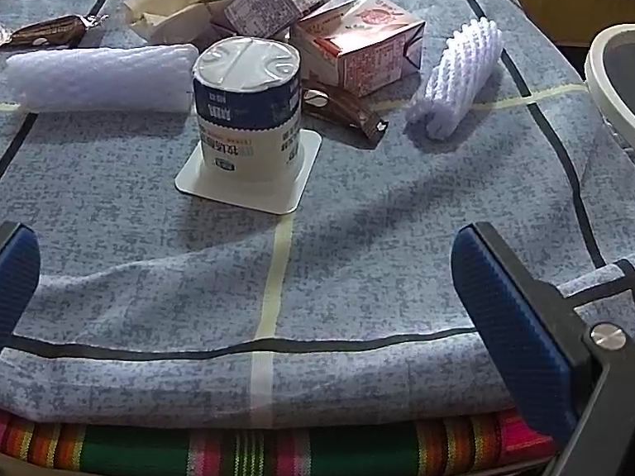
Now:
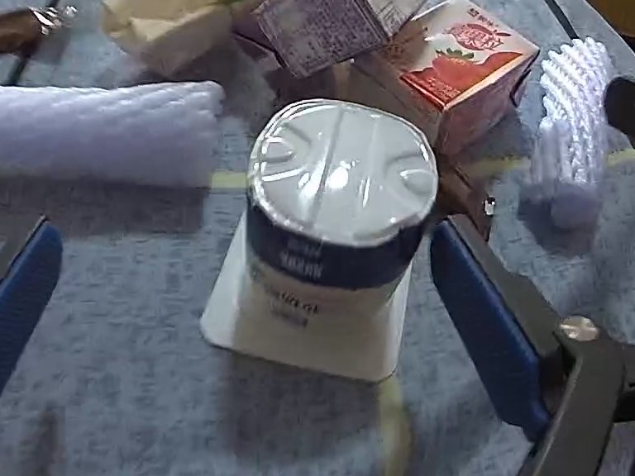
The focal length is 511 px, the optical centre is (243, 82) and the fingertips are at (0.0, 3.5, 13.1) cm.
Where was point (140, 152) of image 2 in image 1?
[143, 87]
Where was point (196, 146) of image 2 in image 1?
[179, 82]
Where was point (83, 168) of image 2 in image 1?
[108, 100]
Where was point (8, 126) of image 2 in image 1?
[63, 72]
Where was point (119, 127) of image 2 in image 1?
[130, 70]
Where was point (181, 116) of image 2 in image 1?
[169, 62]
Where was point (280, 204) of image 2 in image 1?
[206, 77]
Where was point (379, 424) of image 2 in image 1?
[274, 227]
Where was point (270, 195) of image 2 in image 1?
[202, 74]
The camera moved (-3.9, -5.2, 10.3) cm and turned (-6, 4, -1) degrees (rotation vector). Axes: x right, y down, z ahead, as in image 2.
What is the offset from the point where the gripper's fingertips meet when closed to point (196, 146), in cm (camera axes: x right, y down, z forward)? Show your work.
Match in image 1: (179, 82)
Lens distortion: small
Without the rotation = (179, 82) rotated by (6, -4, 1) degrees = (142, 27)
Disparity in y = 27 − 146 = -119 px
Pixels from centre = 27 − 82 = -55 px
Depth = (focal length × move down − pixels from centre × move ahead) ÷ disparity = (511 × (-5.2) − (-55) × 10.3) ÷ (-119) = (-2657.2 − (-566.5)) ÷ (-119) = -2090.7 ÷ (-119) = 17.6 cm
Right of the camera = (x − centre x) × depth ÷ focal length = (196 − 243) × 17.6 ÷ 511 = -1.6 cm
Down from the camera = (y − centre y) × depth ÷ focal length = (146 − 82) × 17.6 ÷ 511 = 2.2 cm
Offset = (right, down, depth) − fingertips = (-1.6, 2.2, 17.6) − (0.0, 3.5, 13.1) = (-1.6, -1.3, 4.5) cm
Between the fingers? no
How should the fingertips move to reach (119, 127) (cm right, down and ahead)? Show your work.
Match in image 1: (130, 70)
Lens distortion: small
Without the rotation = (130, 70) rotated by (6, -4, 1) degrees = (92, 13)
Disparity in y = 13 − 127 = -114 px
Pixels from centre = 13 − 82 = -69 px
Depth = (focal length × move down − pixels from centre × move ahead) ÷ disparity = (511 × (-5.2) − (-69) × 10.3) ÷ (-114) = (-2657.2 − (-710.7)) ÷ (-114) = -1946.5 ÷ (-114) = 17.1 cm
Right of the camera ≈ -4.3 cm
Down from the camera ≈ 1.6 cm
Offset = (right, down, depth) − fingertips = (-4.3, 1.6, 17.1) − (0.0, 3.5, 13.1) = (-4.3, -1.9, 4.0) cm
Between the fingers? no
